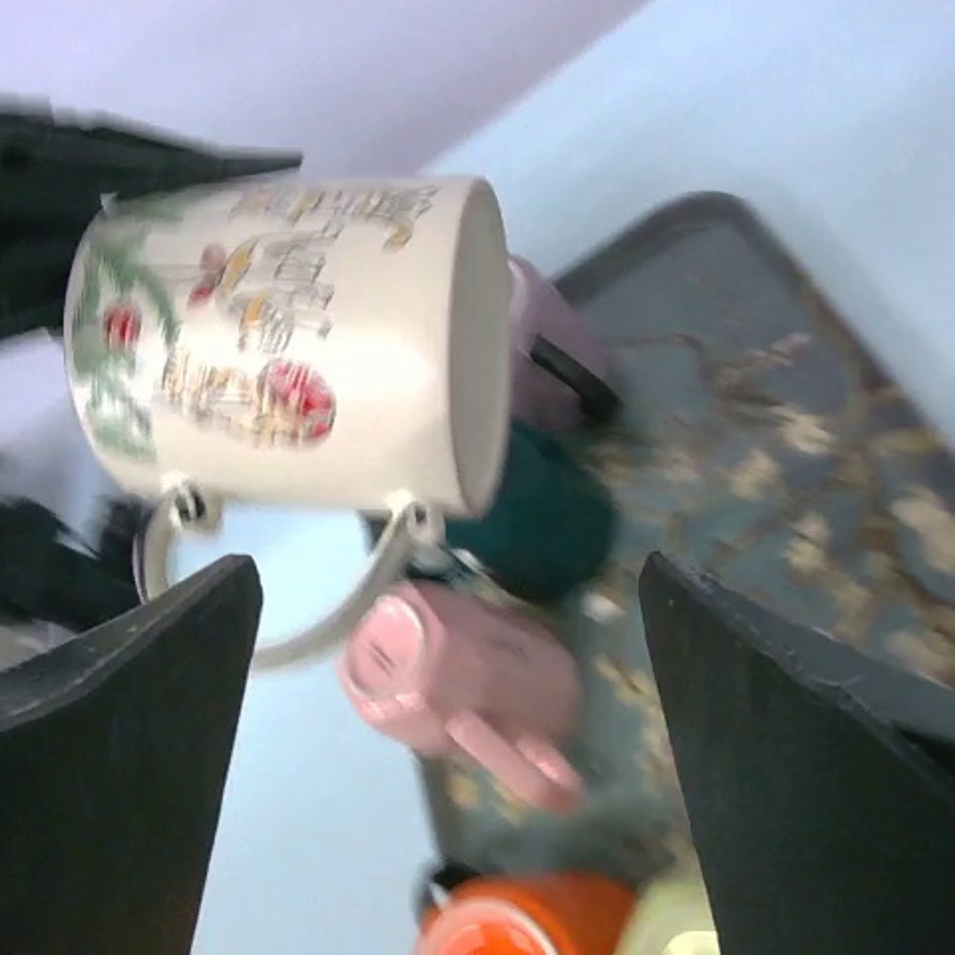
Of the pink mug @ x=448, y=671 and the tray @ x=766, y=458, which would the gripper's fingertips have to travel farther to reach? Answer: the tray
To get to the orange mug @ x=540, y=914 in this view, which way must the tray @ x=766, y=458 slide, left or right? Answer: left
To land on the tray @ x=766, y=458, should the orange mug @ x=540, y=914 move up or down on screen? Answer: up
